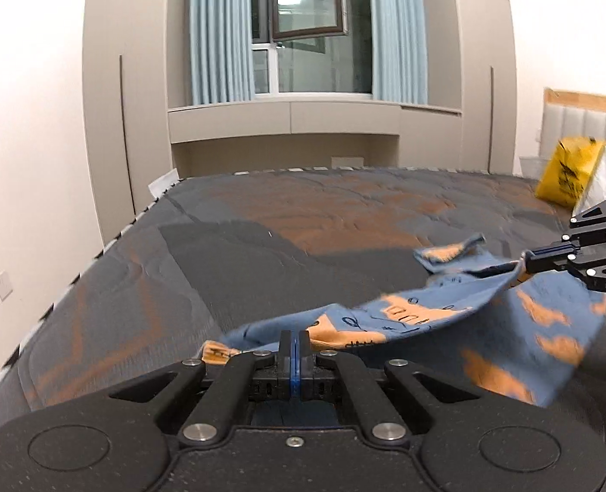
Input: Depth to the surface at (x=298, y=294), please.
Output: about 0.4 meters
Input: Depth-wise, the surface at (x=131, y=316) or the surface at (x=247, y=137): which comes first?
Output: the surface at (x=131, y=316)
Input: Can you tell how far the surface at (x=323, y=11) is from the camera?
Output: about 2.1 meters
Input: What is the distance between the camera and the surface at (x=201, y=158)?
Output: about 2.1 meters
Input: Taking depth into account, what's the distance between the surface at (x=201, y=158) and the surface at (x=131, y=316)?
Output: about 1.9 meters
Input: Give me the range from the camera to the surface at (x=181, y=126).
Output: about 1.6 meters
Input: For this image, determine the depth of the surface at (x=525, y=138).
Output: about 1.8 meters
